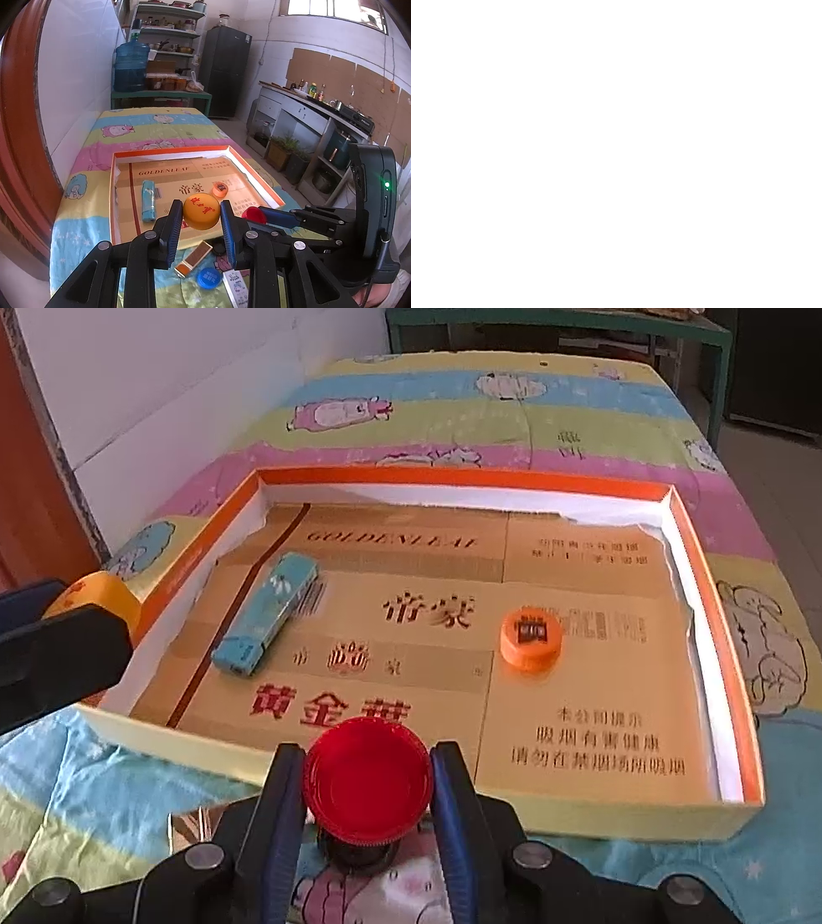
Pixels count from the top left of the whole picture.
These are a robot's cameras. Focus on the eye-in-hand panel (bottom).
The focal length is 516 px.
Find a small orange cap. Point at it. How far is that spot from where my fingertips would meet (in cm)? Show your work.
Where the fingertips would meet: pixel (374, 766), depth ≈ 12.9 cm
Small orange cap: pixel (533, 640), depth ≈ 22.9 cm
Forward = object depth - fingertip depth = 22.9 - 12.9 = 10.0 cm
Right of the fingertips ≈ 7.4 cm
Down from the fingertips ≈ -3.0 cm
Straight-line distance = √(forward² + right² + down²) = √(10.0² + 7.4² + (-3.0)²) = 12.8 cm
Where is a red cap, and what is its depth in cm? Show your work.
Position in the image: (369, 778)
Opposite edges: (368, 716), (368, 846)
Apparent size = 846 - 716 = 130 px
Physical size ≈ 3.0 cm
Depth = focal length × physical size / apparent size = 516 × 3.0 / 130 = 11.9 cm
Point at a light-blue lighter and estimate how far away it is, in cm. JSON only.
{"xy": [264, 625], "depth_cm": 26.2}
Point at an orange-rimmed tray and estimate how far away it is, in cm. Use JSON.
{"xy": [736, 702], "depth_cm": 17.4}
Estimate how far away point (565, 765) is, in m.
0.196
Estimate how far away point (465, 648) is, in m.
0.247
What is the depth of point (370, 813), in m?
0.110
